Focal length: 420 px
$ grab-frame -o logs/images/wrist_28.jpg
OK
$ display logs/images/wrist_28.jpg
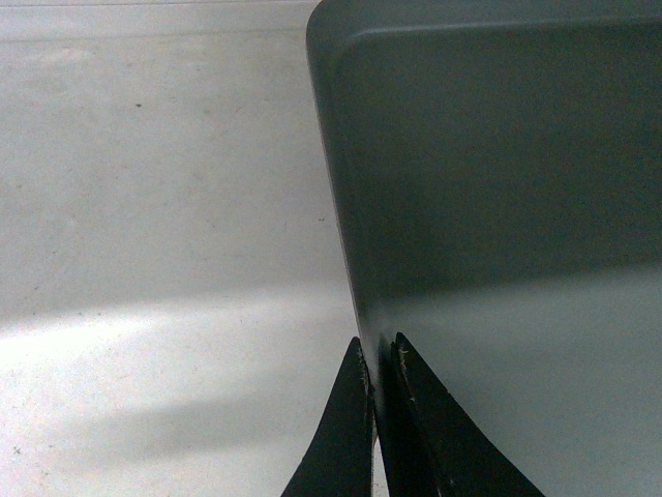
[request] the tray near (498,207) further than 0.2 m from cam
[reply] nope
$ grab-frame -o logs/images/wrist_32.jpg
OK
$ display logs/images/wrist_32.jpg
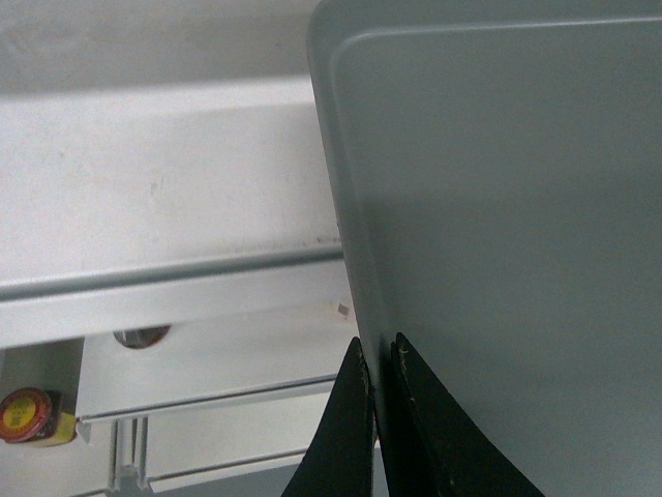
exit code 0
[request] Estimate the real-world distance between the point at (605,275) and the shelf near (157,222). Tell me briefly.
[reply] Looks like 0.200 m.
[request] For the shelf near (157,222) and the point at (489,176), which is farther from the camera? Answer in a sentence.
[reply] It would be the shelf near (157,222).
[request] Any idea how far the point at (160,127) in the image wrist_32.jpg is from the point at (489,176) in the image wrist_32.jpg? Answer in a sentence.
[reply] The distance is about 0.205 m.
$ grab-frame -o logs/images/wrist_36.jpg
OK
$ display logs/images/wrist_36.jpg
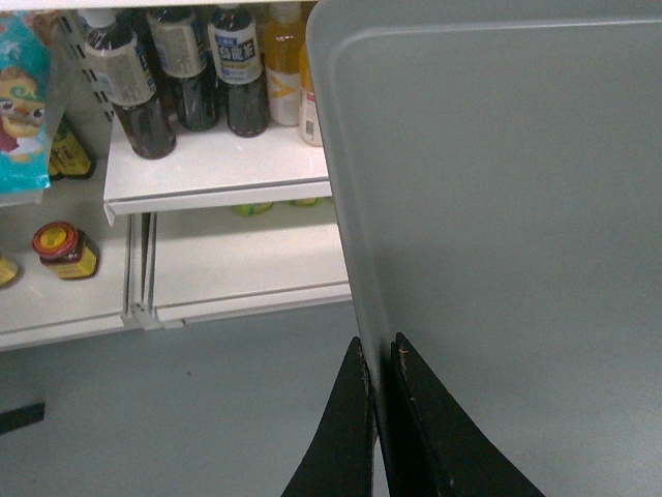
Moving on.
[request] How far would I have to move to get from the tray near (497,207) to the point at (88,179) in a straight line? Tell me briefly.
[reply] About 1.004 m apart.
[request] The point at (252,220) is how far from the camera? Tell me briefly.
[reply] About 0.892 m.
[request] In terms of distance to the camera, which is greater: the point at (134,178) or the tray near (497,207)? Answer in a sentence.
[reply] I'd go with the point at (134,178).
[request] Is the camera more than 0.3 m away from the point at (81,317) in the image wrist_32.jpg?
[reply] nope
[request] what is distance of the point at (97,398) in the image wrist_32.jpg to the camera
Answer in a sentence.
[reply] The depth is 0.460 m.
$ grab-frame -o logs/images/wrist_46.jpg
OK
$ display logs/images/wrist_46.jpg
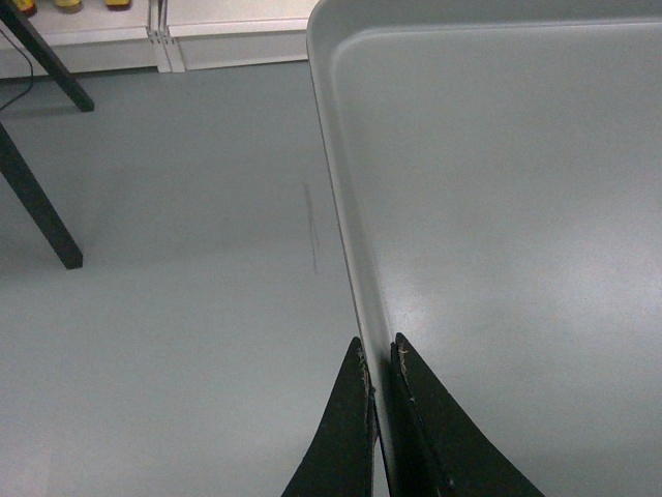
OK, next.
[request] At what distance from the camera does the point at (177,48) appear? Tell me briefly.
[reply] Looks like 1.300 m.
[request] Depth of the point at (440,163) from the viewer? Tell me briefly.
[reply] 0.133 m from the camera.
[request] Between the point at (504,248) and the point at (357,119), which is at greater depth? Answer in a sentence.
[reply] The point at (357,119) is further.
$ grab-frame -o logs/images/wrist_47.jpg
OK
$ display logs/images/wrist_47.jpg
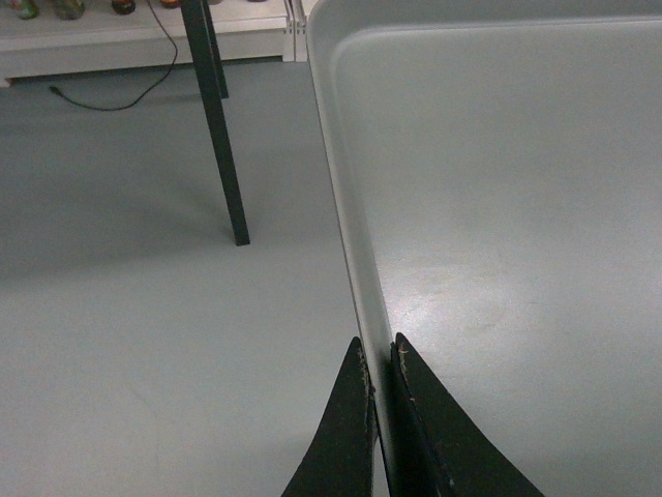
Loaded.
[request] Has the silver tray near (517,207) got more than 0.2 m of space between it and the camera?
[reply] nope
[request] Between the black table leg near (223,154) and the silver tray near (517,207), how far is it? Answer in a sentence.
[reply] That's roughly 0.870 m.
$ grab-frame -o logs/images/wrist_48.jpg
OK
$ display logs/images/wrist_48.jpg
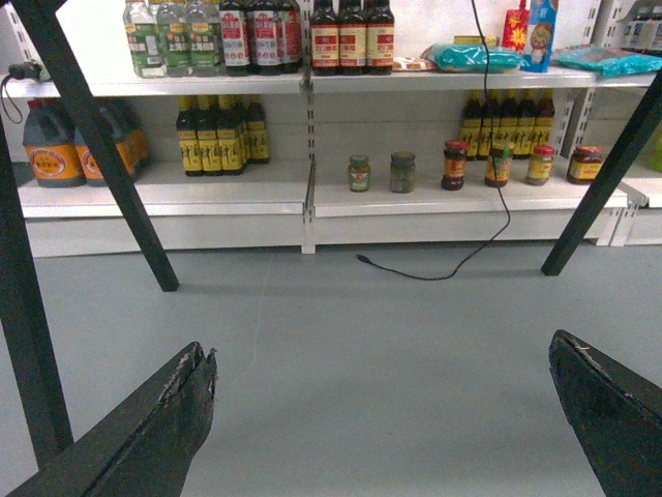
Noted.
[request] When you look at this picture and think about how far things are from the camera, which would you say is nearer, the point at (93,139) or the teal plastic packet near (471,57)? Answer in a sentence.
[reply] The point at (93,139) is the nearer one.
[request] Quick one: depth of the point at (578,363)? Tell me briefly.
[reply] Estimated at 0.089 m.
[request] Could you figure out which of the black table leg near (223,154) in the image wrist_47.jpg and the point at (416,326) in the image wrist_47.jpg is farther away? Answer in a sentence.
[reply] The farther one is the black table leg near (223,154) in the image wrist_47.jpg.
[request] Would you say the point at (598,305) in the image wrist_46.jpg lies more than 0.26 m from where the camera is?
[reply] nope
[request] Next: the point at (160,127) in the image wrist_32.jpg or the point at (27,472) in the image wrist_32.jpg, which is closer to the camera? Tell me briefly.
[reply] Going with the point at (160,127) in the image wrist_32.jpg.
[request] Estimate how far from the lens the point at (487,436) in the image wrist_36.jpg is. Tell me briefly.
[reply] Somewhere near 0.094 m.
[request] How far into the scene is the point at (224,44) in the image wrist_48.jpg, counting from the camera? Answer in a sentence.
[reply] The point at (224,44) in the image wrist_48.jpg sits about 1.080 m away.
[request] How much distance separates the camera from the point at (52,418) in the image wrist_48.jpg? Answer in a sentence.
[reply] That's 0.578 m.
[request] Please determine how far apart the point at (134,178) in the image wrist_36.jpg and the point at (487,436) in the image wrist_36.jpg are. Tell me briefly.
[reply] Best guess: 0.631 m.
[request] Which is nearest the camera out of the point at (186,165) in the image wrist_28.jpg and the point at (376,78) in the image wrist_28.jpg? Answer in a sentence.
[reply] I'd say the point at (376,78) in the image wrist_28.jpg.
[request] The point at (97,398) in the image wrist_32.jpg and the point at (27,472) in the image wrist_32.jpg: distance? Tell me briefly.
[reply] Around 0.318 m, point to point.
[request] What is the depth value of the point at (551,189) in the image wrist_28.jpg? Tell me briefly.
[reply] About 0.132 m from the camera.
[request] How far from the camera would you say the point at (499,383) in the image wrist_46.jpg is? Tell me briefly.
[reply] 0.100 m, roughly.
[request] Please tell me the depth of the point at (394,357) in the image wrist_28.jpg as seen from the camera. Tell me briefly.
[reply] Approximately 0.087 m.
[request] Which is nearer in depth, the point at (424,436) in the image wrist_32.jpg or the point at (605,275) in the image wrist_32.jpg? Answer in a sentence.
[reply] The point at (424,436) in the image wrist_32.jpg is nearer.
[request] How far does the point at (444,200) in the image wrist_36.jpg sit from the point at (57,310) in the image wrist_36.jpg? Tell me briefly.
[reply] 0.854 m or so.
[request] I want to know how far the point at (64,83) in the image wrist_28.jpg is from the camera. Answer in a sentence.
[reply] It's 0.270 m away.
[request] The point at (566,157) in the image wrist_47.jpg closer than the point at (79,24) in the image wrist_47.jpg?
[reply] yep
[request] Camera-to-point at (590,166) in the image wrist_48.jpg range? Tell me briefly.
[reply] Somewhere near 1.216 m.
